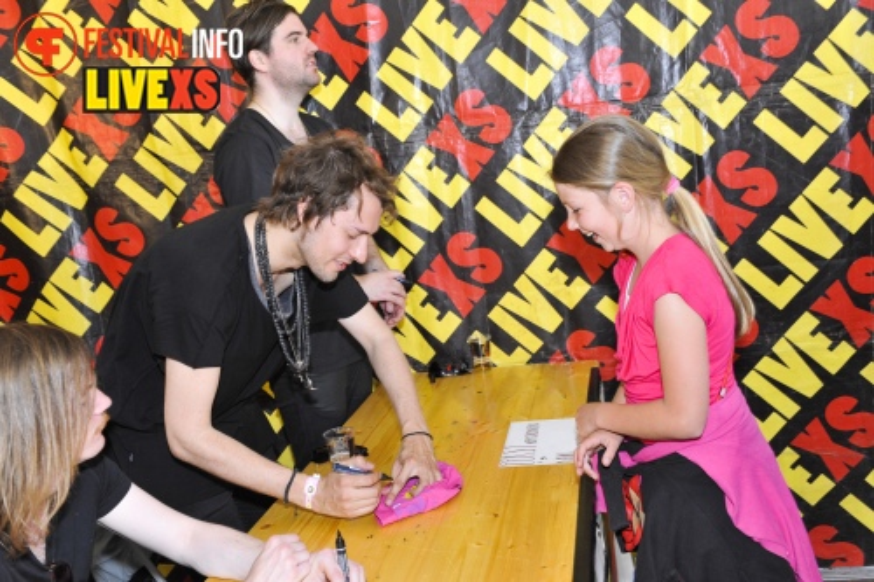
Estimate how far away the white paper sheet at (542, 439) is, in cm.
222.7
